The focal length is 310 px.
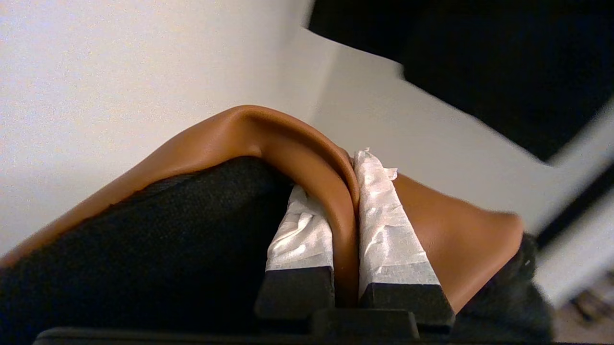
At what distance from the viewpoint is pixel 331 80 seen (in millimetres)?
709

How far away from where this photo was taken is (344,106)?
2.324 feet
